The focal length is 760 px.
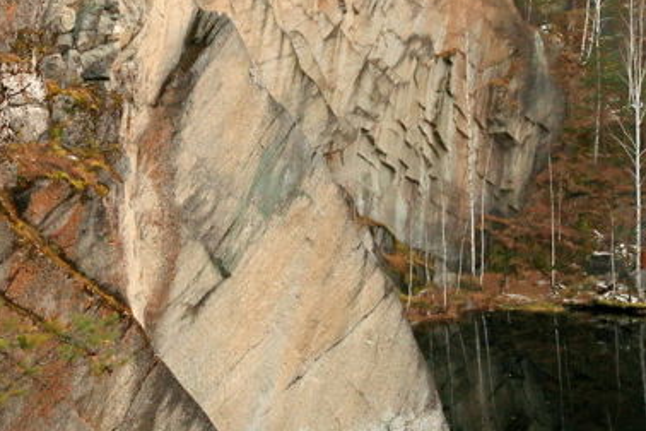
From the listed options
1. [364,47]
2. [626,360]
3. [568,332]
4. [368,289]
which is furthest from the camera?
[364,47]

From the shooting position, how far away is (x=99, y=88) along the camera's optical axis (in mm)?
13264

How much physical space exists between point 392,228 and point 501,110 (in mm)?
9318

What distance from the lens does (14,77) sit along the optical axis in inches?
486

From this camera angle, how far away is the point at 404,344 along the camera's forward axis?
16.6m

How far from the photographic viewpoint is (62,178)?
38.3 ft

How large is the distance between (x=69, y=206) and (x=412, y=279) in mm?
25523

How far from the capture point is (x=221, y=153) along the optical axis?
14.9 metres

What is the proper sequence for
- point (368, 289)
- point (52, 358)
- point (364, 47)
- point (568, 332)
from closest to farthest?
1. point (52, 358)
2. point (368, 289)
3. point (568, 332)
4. point (364, 47)

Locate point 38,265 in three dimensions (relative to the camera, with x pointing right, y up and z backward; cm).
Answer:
(-408, -72, -1067)

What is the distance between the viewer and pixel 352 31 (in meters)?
34.4

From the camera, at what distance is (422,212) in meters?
38.5

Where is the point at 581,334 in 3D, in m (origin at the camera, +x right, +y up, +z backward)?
(9.83, -4.51, -29.54)

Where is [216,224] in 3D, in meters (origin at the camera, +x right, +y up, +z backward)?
(-2.05, -0.18, -14.45)

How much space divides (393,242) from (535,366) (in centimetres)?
1237

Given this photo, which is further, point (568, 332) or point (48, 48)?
point (568, 332)

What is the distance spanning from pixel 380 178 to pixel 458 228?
17.8 feet

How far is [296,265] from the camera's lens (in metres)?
15.5

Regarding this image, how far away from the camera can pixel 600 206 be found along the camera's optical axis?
40153mm

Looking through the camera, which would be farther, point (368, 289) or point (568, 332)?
point (568, 332)

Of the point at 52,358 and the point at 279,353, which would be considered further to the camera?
the point at 279,353

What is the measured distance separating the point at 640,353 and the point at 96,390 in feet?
70.1

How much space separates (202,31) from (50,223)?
623cm
